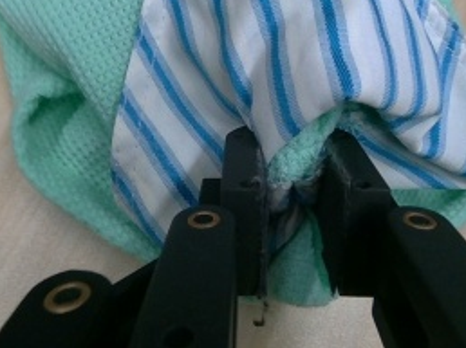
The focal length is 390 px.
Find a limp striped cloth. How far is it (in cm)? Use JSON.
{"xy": [297, 29], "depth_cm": 8.5}
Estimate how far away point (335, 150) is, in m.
0.090
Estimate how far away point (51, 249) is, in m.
0.115
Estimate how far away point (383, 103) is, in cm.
8.3
